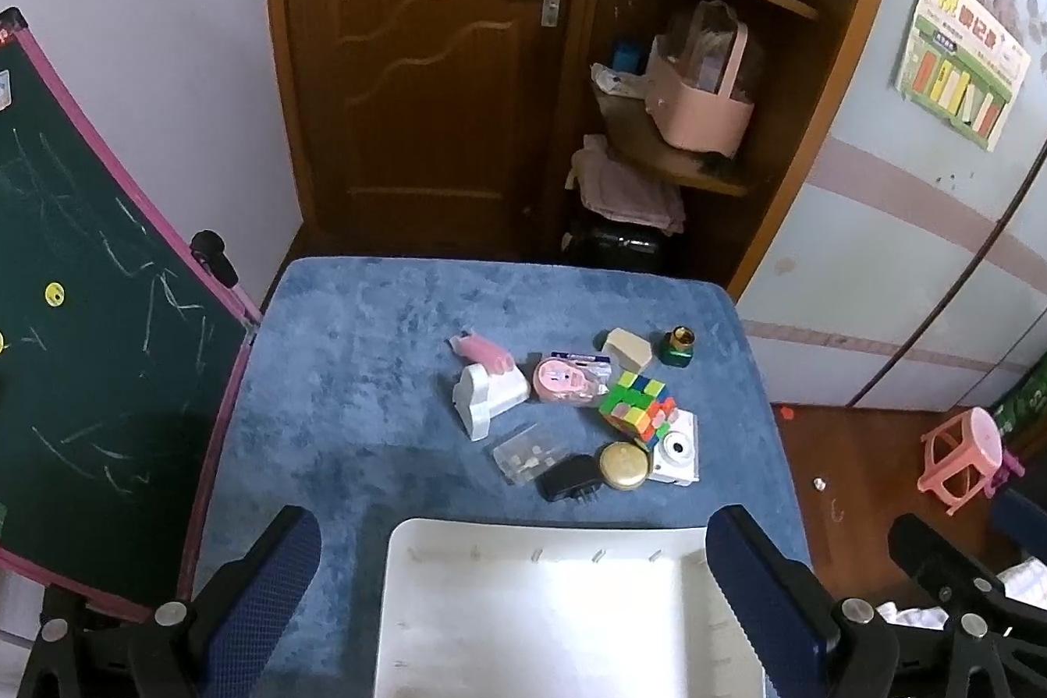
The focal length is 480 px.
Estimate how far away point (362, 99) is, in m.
1.217
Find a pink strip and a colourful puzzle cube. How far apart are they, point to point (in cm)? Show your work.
Pink strip: pixel (196, 506), depth ≈ 55.4 cm
Colourful puzzle cube: pixel (639, 404), depth ≈ 47.2 cm
Gap across the image ≈ 58.9 cm
Depth gap = 55.4 − 47.2 = 8.2 cm
Total distance = √(gap across the image² + depth gap²) = √(58.9² + 8.2²) = 59.5 cm
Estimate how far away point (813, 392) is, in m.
1.340
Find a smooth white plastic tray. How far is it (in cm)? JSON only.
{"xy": [587, 667], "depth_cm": 37.8}
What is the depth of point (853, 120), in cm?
61.1
